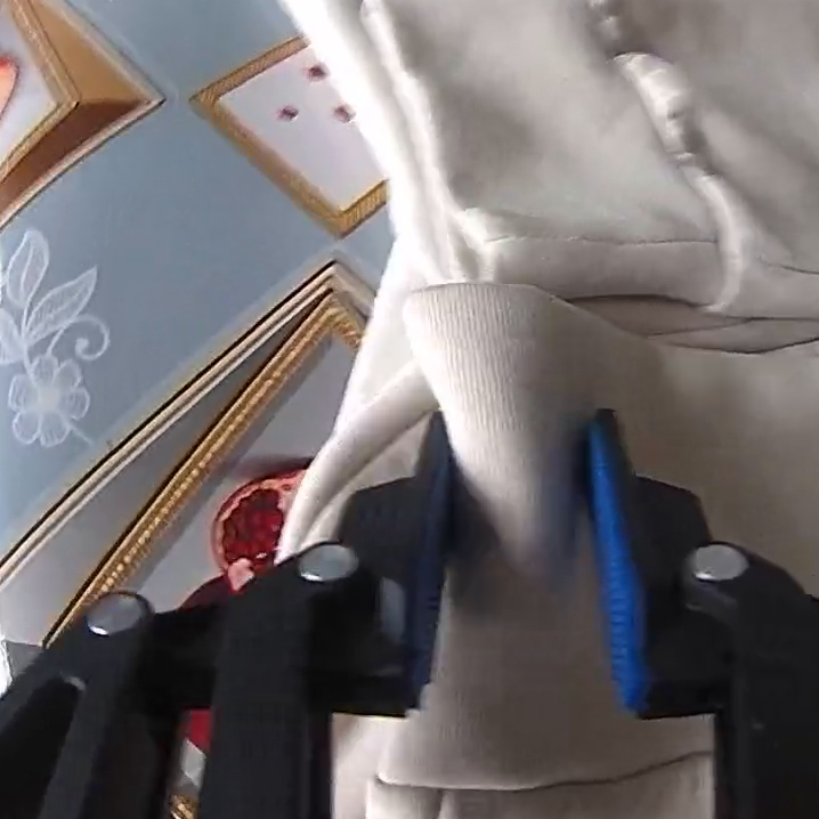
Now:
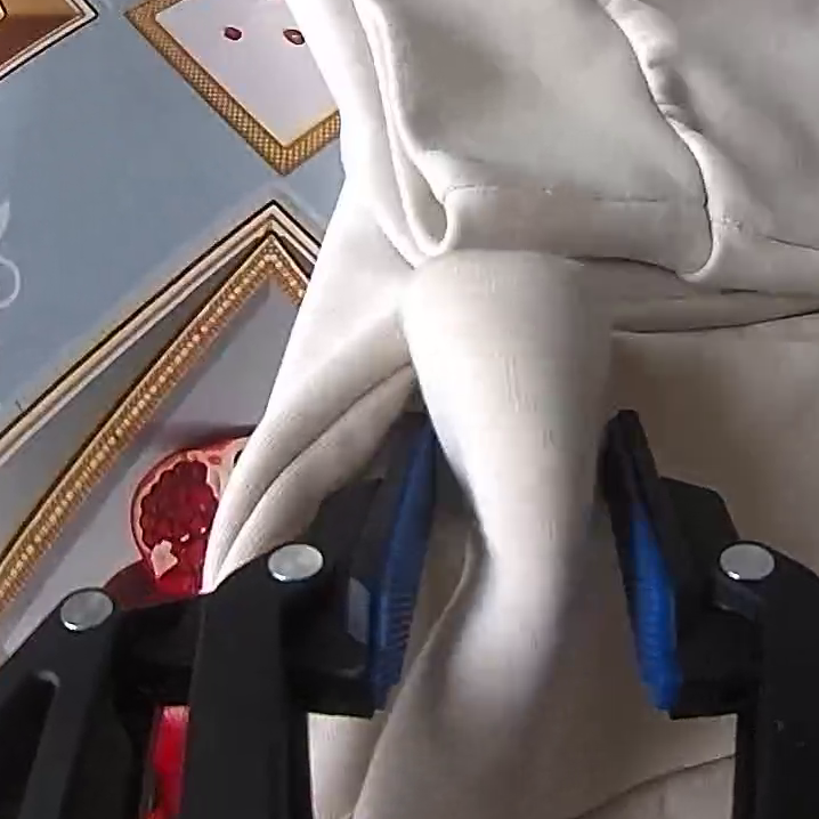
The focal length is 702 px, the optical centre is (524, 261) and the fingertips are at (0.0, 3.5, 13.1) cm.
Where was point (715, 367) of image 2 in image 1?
[737, 389]
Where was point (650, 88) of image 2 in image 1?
[667, 138]
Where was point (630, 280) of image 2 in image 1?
[653, 313]
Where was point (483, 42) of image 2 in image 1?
[511, 108]
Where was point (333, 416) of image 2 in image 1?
[382, 444]
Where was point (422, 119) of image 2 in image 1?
[460, 181]
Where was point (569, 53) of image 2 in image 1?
[592, 112]
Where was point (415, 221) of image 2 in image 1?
[456, 272]
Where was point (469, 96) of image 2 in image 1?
[501, 158]
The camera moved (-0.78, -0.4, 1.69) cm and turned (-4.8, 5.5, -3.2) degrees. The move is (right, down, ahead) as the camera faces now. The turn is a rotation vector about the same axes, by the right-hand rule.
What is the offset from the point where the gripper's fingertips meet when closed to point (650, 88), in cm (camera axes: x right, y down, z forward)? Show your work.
Same point in image 1: (667, 138)
Lens distortion: small
With the camera's turn undone = (667, 138) rotated by (4.8, -5.5, 3.2) degrees = (608, 85)
Parallax in x = 608 - 650 = -42 px
Pixels from centre = 608 - 524 = 84 px
Depth = (focal length · move right - pixels from centre · move ahead) / parallax = (702 · (-0.78) - 84 · 1.69) / (-42) = (-547.56 - 141.96) / (-42) = -689.52 / (-42) = 16.4 cm
Right of the camera ≈ 3.1 cm
Down from the camera ≈ -4.2 cm
Offset = (right, down, depth) - fingertips = (3.1, -4.2, 16.4) - (0.0, 3.5, 13.1) = (3.1, -7.7, 3.3) cm
Would the fingertips close on that exact spot? no
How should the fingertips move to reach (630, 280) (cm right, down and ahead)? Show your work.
Same point in image 1: (653, 313)
Lens distortion: small
With the camera's turn undone = (653, 313) rotated by (4.8, -5.5, 3.2) degrees = (583, 259)
Parallax in x = 583 - 630 = -47 px
Pixels from centre = 583 - 524 = 59 px
Depth = (focal length · move right - pixels from centre · move ahead) / parallax = (702 · (-0.78) - 59 · 1.69) / (-47) = (-547.56 - 99.71) / (-47) = -647.27 / (-47) = 13.8 cm
Right of the camera = (x - centre x) · depth / focal length = (630 - 524) · 13.8 / 702 = 2.1 cm
Down from the camera = (y - centre y) · depth / focal length = (280 - 261) · 13.8 / 702 = 0.4 cm
Offset = (right, down, depth) - fingertips = (2.1, 0.4, 13.8) - (0.0, 3.5, 13.1) = (2.1, -3.1, 0.7) cm
Would the fingertips close on that exact spot? no
